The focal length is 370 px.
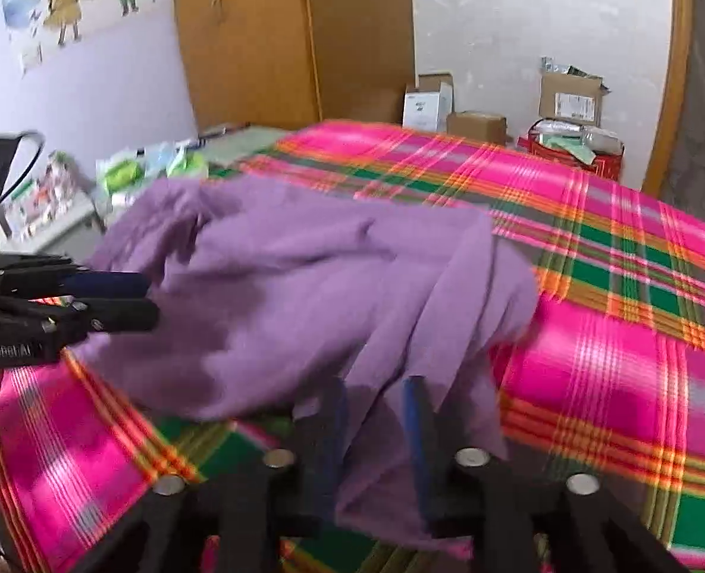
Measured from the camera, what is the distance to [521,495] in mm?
61

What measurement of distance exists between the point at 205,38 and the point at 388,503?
5.058 feet

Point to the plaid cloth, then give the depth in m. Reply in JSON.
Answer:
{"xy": [648, 350], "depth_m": 0.208}

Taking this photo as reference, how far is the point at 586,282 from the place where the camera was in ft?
0.89

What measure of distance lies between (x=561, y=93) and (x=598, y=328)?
1006mm

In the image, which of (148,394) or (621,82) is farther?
(621,82)

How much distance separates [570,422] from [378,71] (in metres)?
1.27

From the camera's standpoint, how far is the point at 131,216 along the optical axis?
0.33 m

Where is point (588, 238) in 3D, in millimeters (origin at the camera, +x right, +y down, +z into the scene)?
(242, -50, 318)

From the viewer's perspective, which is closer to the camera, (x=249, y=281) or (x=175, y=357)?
(x=175, y=357)

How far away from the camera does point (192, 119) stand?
1480 mm

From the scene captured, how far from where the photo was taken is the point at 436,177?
43.4 centimetres

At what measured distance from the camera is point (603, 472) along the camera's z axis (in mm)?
154

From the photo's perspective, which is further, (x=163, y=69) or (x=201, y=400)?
(x=163, y=69)

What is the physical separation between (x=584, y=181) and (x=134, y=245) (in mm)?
548

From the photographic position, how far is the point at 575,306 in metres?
0.25

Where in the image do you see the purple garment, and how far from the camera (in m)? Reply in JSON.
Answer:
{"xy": [309, 291], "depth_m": 0.255}

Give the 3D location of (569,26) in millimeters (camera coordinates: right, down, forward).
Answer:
(681, -852, 799)

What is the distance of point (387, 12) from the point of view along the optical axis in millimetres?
1019
